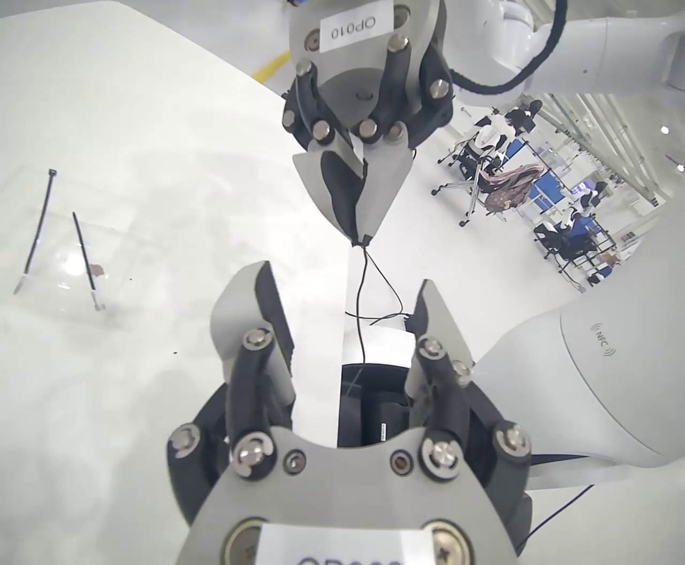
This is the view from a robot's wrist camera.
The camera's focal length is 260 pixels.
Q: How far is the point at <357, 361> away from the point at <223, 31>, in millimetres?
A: approximately 2928 millimetres
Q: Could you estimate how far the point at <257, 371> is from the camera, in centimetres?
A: approximately 7.7 centimetres
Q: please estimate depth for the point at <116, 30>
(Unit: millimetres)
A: approximately 378 millimetres
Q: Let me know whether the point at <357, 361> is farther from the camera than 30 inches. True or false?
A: false
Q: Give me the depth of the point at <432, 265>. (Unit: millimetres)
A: approximately 1950 millimetres
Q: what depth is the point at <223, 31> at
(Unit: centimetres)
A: approximately 202.3 centimetres
